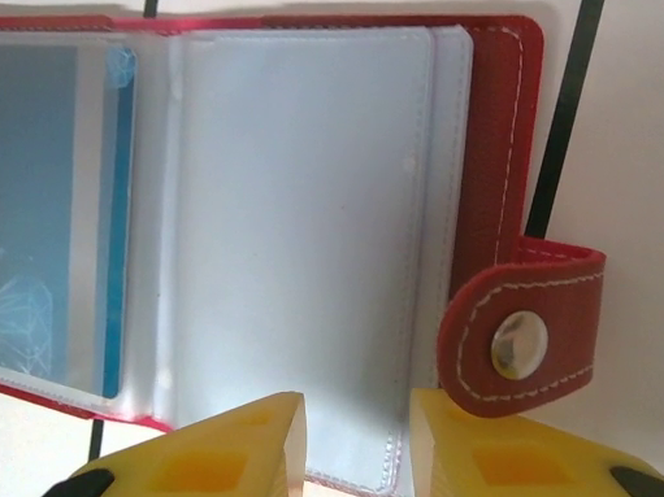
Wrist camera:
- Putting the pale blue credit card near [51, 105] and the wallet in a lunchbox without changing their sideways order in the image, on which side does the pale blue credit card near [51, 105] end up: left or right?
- Left
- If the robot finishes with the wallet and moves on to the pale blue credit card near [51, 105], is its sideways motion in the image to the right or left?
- Left
